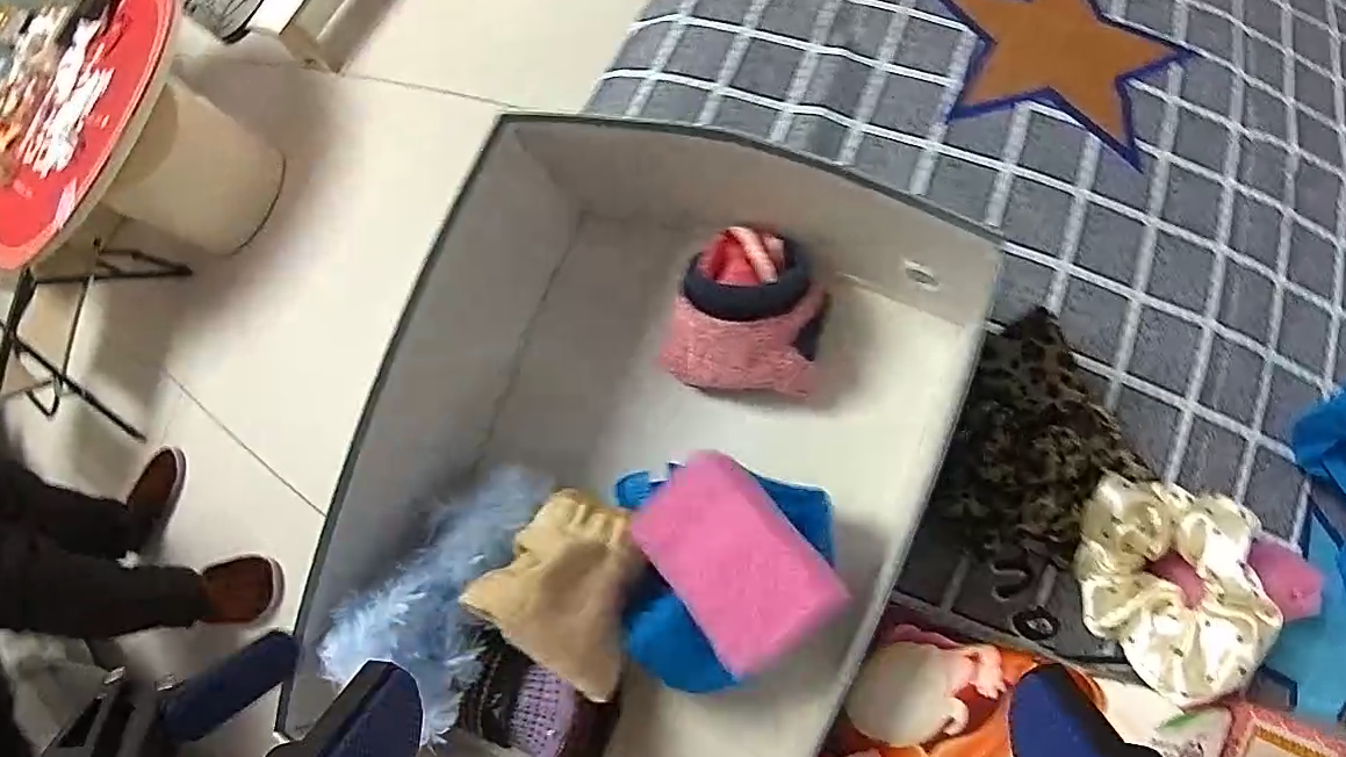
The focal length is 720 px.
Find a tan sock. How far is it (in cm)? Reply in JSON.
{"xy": [559, 576], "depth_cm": 25.6}
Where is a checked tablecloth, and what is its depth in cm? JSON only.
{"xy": [1288, 158], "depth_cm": 26.8}
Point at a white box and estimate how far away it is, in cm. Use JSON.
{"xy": [429, 321], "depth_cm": 26.5}
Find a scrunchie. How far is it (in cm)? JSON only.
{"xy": [1178, 588], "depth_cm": 22.5}
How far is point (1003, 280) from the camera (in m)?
0.302
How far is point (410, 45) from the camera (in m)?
1.139
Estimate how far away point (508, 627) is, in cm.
24.5
